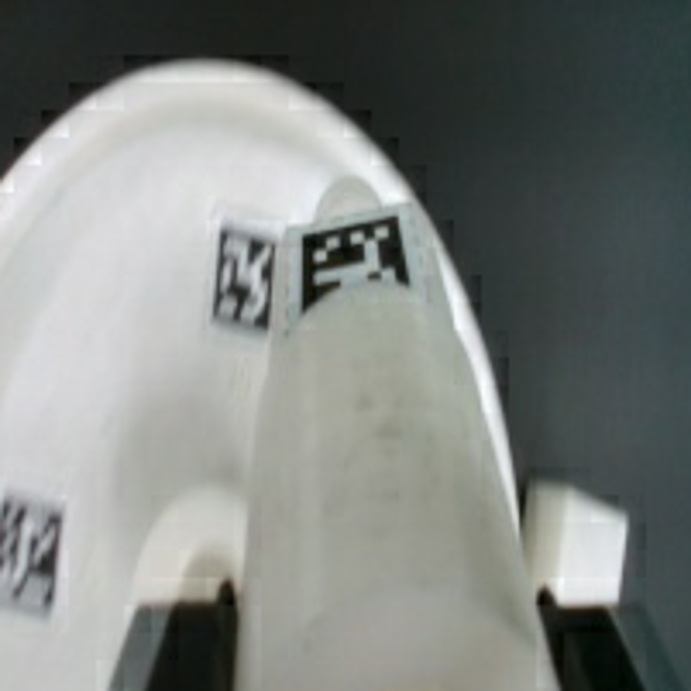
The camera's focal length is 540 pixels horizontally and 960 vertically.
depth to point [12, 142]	7.5 inches.
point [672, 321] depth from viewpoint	8.2 inches.
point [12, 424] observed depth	7.2 inches.
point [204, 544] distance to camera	7.4 inches.
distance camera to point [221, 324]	7.5 inches.
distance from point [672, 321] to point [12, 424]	9.4 inches.
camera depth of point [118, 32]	7.7 inches.
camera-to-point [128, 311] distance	7.4 inches.
